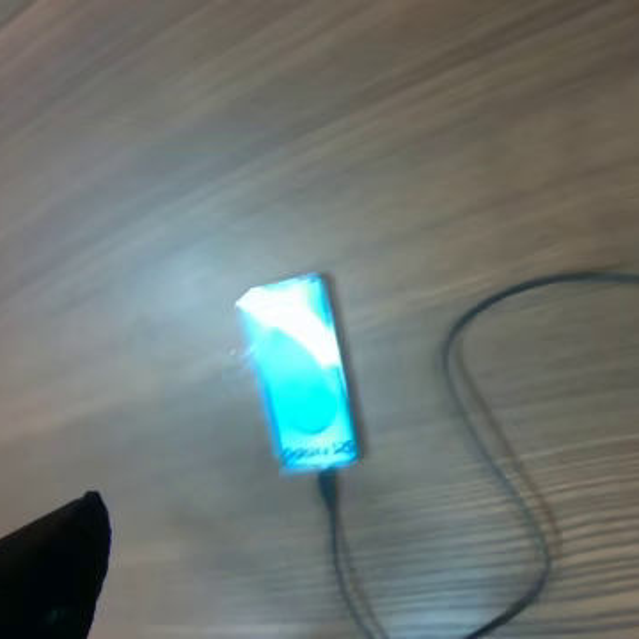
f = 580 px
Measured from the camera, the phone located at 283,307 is 451 millimeters away.
